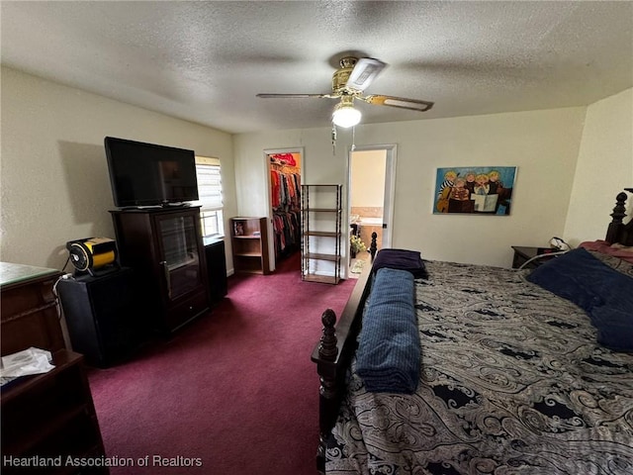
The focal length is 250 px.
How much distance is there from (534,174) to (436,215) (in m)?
1.14

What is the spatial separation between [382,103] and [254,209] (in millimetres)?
2942

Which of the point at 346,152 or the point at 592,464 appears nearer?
the point at 592,464

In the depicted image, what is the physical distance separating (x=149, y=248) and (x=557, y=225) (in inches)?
177

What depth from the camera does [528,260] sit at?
2.62 meters

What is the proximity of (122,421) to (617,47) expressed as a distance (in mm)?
3905

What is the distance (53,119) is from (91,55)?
31.6 inches

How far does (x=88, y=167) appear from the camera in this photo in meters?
2.22

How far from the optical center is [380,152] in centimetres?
539

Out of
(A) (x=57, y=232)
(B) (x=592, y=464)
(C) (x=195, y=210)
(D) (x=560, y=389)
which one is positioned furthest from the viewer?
(C) (x=195, y=210)

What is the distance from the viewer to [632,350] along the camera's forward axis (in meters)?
1.20

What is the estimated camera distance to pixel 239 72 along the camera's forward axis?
183 centimetres

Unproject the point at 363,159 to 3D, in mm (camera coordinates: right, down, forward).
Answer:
(1038, -1716, 5500)

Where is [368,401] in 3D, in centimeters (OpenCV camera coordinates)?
(22, 70, 106)

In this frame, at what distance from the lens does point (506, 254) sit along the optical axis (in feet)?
10.6

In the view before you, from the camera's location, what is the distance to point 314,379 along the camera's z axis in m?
1.97

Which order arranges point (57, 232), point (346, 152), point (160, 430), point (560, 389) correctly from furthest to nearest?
point (346, 152) > point (57, 232) > point (160, 430) > point (560, 389)

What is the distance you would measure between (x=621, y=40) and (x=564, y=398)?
1977mm

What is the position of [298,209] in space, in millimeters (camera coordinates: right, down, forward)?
(-409, -630, 5559)

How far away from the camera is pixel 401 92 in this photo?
230cm

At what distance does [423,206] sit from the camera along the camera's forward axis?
134 inches

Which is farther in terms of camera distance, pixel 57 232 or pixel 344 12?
pixel 57 232

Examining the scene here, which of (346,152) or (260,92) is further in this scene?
(346,152)
